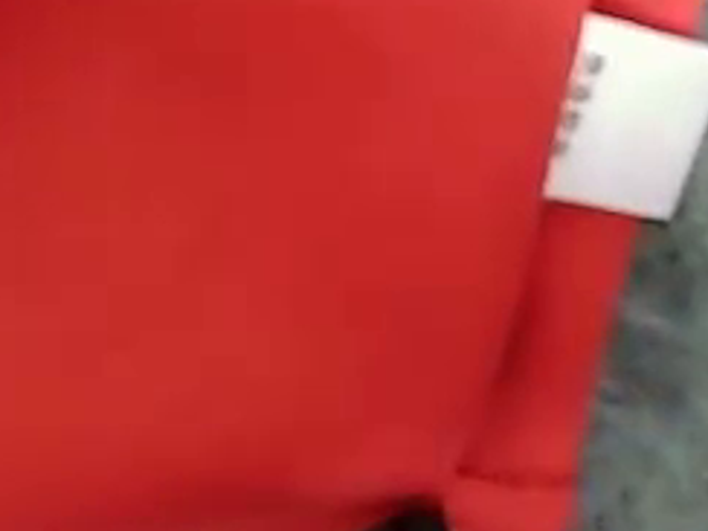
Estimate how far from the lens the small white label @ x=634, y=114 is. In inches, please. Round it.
~4 inches.
